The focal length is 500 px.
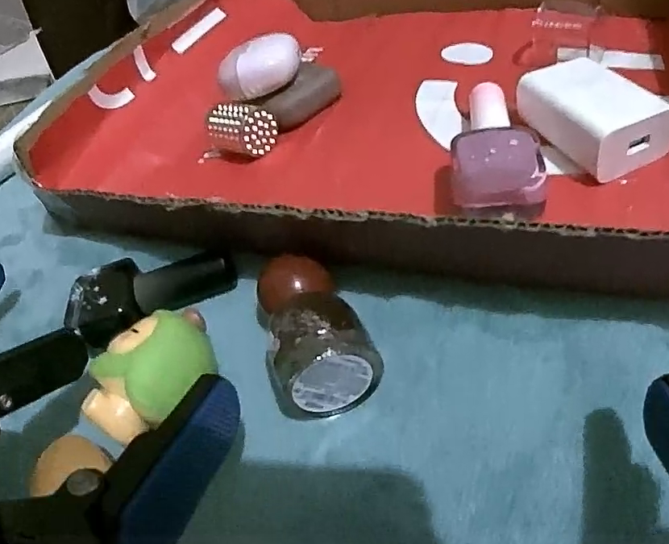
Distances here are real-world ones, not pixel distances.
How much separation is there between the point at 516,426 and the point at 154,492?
0.308ft

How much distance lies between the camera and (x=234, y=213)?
0.16 metres

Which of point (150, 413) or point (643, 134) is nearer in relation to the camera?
point (150, 413)

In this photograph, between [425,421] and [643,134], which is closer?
[425,421]

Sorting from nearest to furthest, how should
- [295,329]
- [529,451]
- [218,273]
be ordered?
[529,451] < [295,329] < [218,273]

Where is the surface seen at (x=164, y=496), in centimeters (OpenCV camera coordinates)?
(-3.3, 4.1, 8.2)

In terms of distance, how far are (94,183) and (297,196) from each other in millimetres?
133

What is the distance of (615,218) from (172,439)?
0.519ft

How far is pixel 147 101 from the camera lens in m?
0.29

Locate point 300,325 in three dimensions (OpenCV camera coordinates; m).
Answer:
(-0.010, 0.015, 0.140)

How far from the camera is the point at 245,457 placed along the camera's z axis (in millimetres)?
143

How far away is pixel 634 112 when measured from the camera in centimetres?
15.6

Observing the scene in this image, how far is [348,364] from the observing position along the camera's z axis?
133 millimetres

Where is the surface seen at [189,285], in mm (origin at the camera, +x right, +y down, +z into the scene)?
(-58, 6, 189)

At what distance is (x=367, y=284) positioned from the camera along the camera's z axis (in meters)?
0.17

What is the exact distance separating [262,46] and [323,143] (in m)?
0.07

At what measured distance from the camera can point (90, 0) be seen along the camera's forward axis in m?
1.00

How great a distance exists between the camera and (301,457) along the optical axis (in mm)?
138

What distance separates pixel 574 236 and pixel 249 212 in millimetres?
96

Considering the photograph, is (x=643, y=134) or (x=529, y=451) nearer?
(x=529, y=451)

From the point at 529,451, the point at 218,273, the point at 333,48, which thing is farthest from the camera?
the point at 333,48

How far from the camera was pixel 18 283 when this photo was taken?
248 millimetres

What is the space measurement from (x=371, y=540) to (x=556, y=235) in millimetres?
92
